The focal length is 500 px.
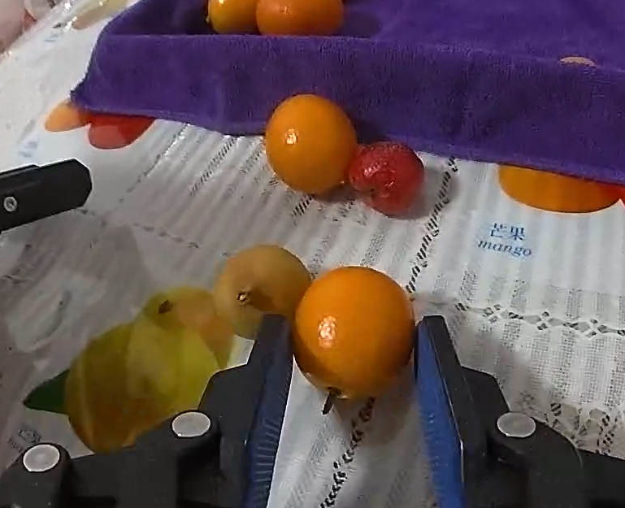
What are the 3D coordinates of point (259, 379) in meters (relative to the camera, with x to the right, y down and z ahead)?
(-0.011, 0.025, 0.096)

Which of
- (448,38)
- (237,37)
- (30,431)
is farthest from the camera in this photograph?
(448,38)

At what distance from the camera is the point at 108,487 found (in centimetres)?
7.3

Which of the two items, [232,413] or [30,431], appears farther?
[30,431]

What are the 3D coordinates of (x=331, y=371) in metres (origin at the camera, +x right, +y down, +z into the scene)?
(0.004, 0.027, 0.113)

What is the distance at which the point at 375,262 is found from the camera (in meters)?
0.16

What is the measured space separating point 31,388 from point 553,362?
16.6cm

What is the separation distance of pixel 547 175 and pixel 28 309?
20.1 centimetres

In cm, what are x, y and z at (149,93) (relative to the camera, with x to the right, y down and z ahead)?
(-8.1, -7.6, 22.7)

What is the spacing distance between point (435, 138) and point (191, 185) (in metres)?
0.10

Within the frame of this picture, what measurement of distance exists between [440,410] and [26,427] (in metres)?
0.14

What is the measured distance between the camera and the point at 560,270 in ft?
0.45

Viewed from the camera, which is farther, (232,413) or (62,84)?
(62,84)

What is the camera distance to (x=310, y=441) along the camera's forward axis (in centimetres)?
12.5

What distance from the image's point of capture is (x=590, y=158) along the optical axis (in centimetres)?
14.8

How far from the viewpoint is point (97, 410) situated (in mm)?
142

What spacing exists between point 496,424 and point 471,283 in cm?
6.8

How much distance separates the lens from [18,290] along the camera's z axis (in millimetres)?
182

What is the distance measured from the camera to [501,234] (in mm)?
151

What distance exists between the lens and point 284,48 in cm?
17.7

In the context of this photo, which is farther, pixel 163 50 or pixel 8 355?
pixel 163 50

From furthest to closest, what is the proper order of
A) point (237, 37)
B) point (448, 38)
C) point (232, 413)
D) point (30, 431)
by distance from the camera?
point (448, 38)
point (237, 37)
point (30, 431)
point (232, 413)
